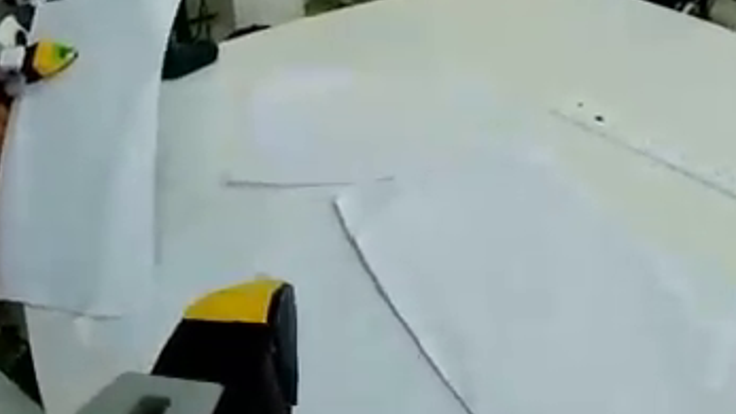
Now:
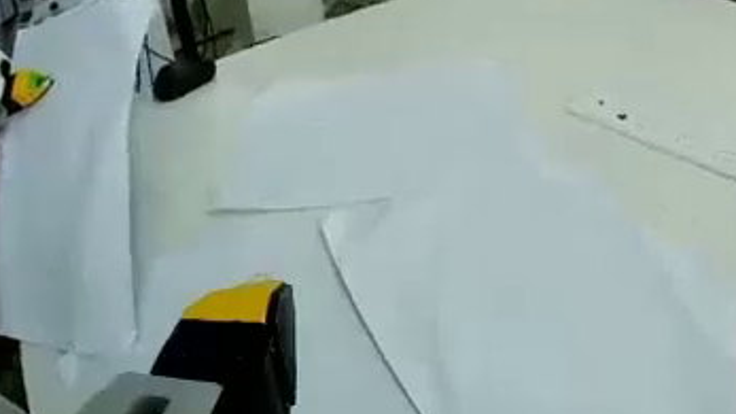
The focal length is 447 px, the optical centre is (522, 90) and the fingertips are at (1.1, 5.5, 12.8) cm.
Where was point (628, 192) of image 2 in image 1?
[607, 185]
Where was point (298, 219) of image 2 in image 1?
[310, 194]
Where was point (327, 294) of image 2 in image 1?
[342, 260]
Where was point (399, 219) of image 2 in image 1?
[407, 197]
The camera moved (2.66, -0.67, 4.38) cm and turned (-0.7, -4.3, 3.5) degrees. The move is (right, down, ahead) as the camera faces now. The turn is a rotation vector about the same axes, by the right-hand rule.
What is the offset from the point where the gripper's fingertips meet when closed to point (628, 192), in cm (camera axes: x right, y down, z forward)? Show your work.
In image 1: (607, 185)
Lens distortion: too large to triangulate
Estimated depth ≈ 34.7 cm
Right of the camera ≈ 8.6 cm
Down from the camera ≈ 8.2 cm
From the fingertips = (right, down, depth) − fingertips = (8.6, 8.2, 34.7) − (1.1, 5.5, 12.8) = (7.5, 2.7, 21.9) cm
Would closing now pinch that exact spot? no
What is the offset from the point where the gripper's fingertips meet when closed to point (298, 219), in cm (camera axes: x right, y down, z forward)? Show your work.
In image 1: (310, 194)
Lens distortion: too large to triangulate
Estimated depth ≈ 30.0 cm
Right of the camera ≈ -17.1 cm
Down from the camera ≈ 9.9 cm
From the fingertips = (right, down, depth) − fingertips = (-17.1, 9.9, 30.0) − (1.1, 5.5, 12.8) = (-18.2, 4.4, 17.2) cm
Would closing now pinch that exact spot? no
